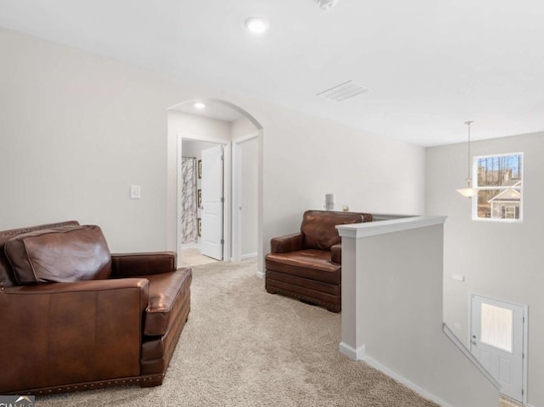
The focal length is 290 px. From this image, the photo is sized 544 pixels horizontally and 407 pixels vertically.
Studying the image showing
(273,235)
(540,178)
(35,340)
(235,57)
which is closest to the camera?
(35,340)

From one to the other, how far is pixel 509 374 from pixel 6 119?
8091mm

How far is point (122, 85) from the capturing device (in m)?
2.74

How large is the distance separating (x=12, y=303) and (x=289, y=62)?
259 cm

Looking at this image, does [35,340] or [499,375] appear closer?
[35,340]

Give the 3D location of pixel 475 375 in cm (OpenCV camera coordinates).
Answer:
(210, 178, 283)

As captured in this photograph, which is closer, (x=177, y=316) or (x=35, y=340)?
(x=35, y=340)

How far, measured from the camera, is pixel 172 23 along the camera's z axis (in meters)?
2.16

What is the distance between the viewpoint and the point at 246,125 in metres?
4.54

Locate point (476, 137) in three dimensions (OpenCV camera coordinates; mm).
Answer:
(4129, -1331, 5561)

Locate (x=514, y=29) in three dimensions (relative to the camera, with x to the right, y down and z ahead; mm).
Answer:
(1779, -1279, 2011)

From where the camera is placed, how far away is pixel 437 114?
418 centimetres

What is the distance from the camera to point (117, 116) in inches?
107

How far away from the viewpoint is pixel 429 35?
2.14 metres

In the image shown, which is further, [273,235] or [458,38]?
[273,235]

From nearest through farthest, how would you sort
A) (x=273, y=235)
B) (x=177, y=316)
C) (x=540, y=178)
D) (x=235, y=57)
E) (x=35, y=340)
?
(x=35, y=340), (x=177, y=316), (x=235, y=57), (x=273, y=235), (x=540, y=178)

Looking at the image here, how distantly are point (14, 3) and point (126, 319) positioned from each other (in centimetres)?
219

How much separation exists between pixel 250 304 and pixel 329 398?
4.65ft

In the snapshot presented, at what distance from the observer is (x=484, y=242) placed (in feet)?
18.4

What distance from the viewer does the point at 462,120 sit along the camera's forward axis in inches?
174

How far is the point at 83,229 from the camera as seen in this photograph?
2.05m

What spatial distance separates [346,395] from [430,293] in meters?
1.72

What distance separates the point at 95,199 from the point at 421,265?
9.86 feet
